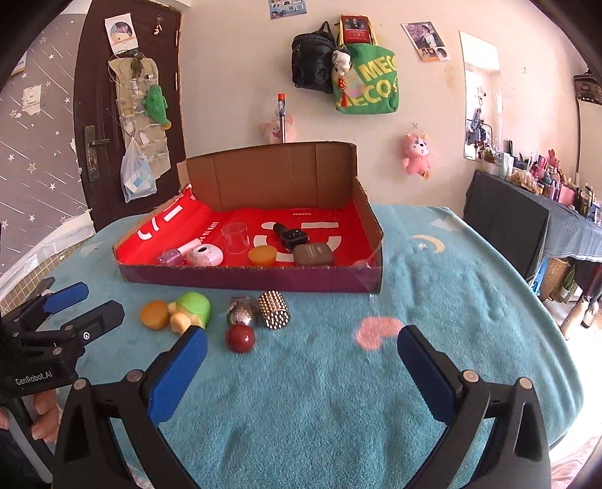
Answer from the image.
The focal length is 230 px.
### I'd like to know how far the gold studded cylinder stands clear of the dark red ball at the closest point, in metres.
0.017

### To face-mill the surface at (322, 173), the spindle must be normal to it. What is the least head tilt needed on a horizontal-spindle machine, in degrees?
0

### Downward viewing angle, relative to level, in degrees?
28

